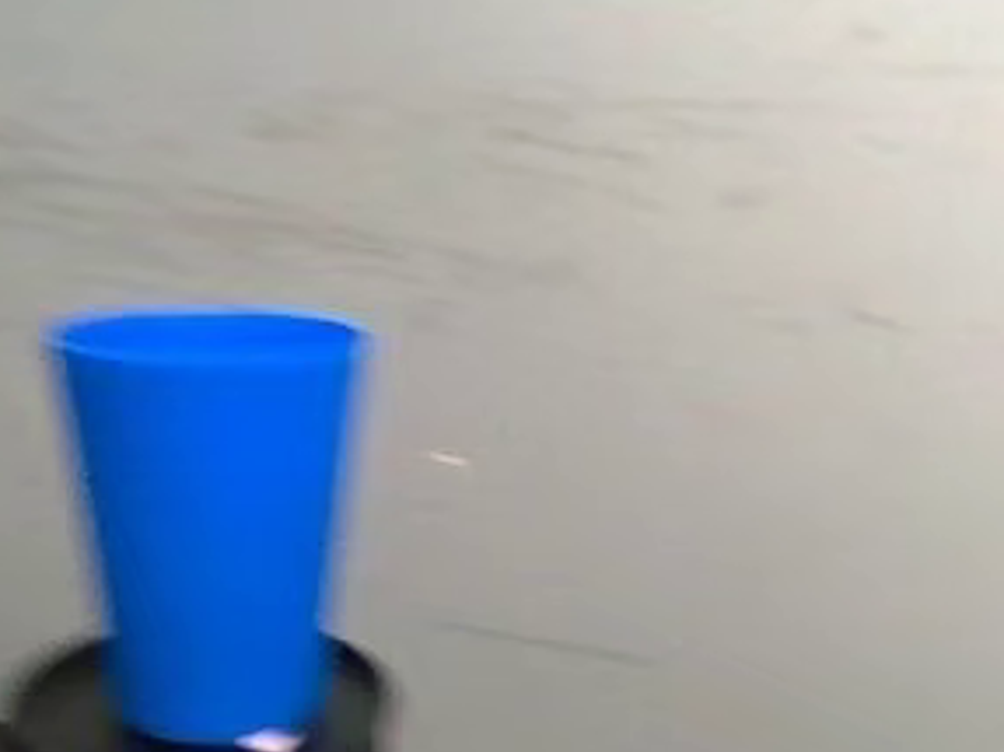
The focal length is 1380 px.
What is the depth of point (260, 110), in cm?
67.7
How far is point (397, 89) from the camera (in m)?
0.646
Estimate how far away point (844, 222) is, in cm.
58.8
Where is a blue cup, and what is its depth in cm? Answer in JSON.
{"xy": [204, 410], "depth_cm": 25.3}
